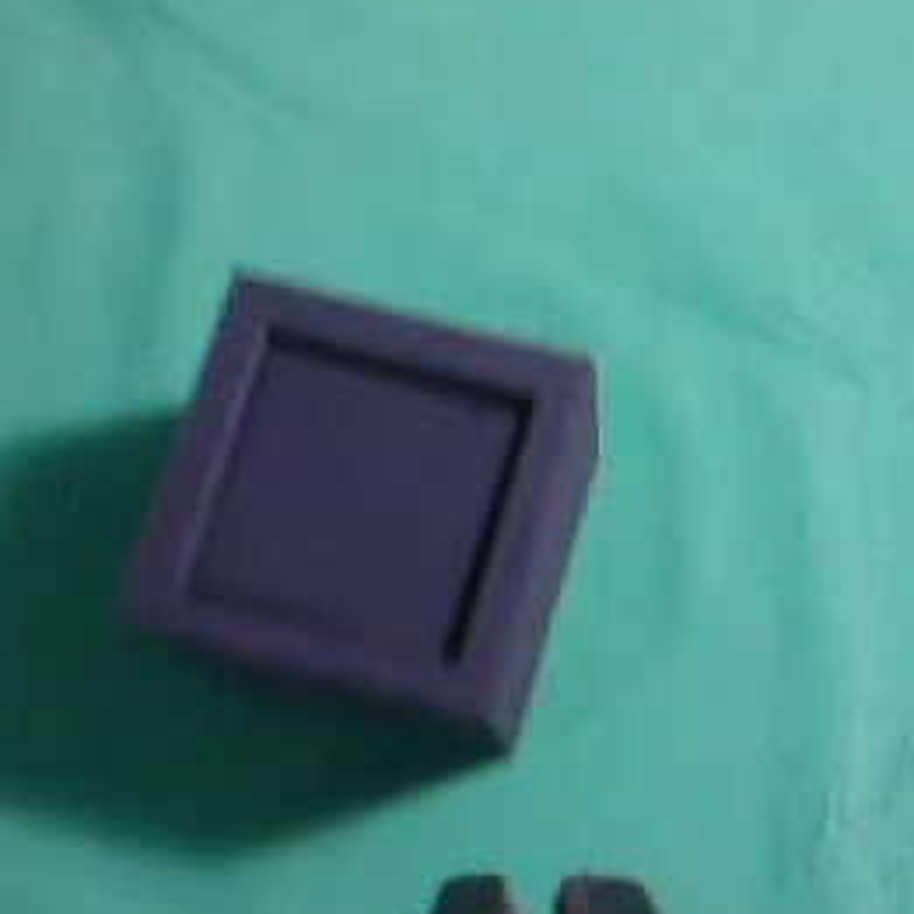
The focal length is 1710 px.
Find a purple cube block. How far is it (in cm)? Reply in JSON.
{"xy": [372, 495], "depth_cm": 36.0}
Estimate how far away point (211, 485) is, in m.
0.363
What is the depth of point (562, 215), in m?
0.462
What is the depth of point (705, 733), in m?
0.421
